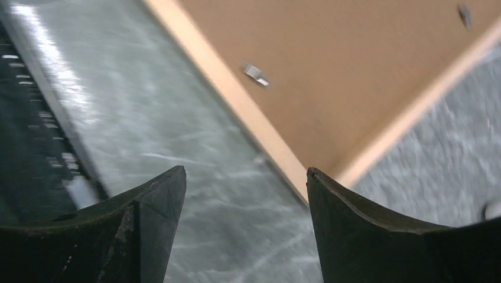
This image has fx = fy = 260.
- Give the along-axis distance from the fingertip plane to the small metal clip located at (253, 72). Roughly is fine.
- 7 centimetres
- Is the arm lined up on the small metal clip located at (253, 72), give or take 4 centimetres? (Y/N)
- Y
